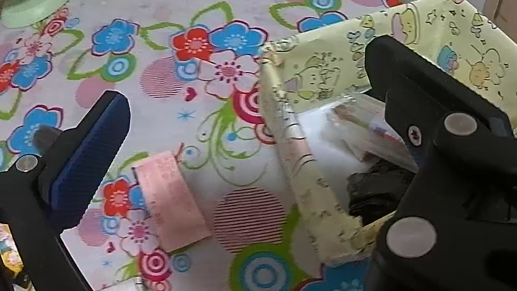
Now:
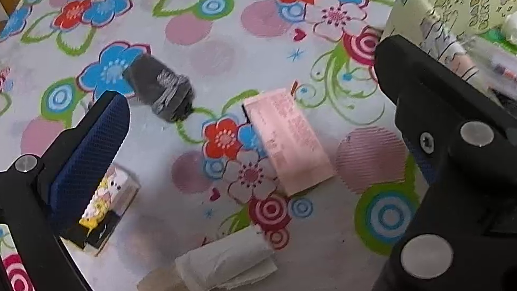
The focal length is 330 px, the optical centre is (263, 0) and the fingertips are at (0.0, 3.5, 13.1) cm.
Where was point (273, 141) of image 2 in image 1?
[154, 203]
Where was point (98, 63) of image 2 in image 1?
[23, 127]
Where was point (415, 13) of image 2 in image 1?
[268, 86]
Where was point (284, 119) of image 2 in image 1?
[165, 182]
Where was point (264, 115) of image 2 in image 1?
[148, 177]
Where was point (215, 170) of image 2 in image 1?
[111, 226]
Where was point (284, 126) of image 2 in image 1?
[164, 188]
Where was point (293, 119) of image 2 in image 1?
[173, 182]
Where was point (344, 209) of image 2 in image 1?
[220, 266]
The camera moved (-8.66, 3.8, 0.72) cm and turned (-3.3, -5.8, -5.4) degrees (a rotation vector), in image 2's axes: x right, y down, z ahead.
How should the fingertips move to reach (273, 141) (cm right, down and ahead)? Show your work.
Match in image 1: (154, 203)
Lens distortion: too large to triangulate
Estimated depth ≈ 22.9 cm
Right of the camera ≈ 0.8 cm
Down from the camera ≈ 10.5 cm
From the fingertips = (right, down, depth) − fingertips = (0.8, 10.5, 22.9) − (0.0, 3.5, 13.1) = (0.8, 7.0, 9.8) cm
Between the fingers? no
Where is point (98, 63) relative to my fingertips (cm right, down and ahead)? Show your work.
Match in image 1: (23, 127)
Lens distortion: too large to triangulate
Estimated depth ≈ 31.6 cm
Right of the camera ≈ -17.7 cm
Down from the camera ≈ 6.7 cm
From the fingertips = (right, down, depth) − fingertips = (-17.7, 6.7, 31.6) − (0.0, 3.5, 13.1) = (-17.7, 3.2, 18.5) cm
Between the fingers? no
